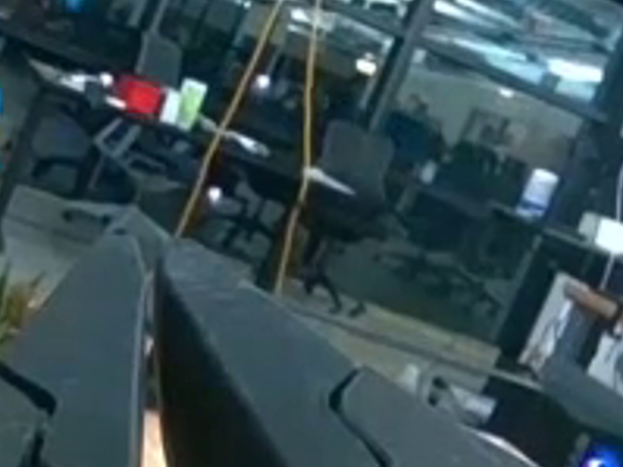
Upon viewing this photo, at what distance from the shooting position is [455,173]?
16.016 ft

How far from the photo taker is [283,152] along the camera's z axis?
460.3 centimetres

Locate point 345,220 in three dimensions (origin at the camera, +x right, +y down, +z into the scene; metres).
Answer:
(0.133, -0.065, 4.739)

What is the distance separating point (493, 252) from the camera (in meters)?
5.003

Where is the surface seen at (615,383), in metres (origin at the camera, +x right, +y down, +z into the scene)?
(1.008, 0.500, 3.935)

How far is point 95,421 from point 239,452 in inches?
0.47

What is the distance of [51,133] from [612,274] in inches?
85.03

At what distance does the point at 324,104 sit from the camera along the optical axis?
4641 millimetres

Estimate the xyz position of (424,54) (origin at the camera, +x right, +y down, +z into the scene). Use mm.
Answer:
(482, -799, 4720)

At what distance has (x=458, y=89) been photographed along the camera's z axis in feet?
15.771

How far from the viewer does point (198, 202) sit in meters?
4.451

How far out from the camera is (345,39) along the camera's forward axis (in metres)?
4.597

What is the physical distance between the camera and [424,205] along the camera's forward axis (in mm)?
4863

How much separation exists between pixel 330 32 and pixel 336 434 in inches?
180.58

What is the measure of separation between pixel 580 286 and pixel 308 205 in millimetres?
1215

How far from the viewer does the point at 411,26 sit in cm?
467.5

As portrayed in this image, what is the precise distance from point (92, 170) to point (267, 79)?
877 mm
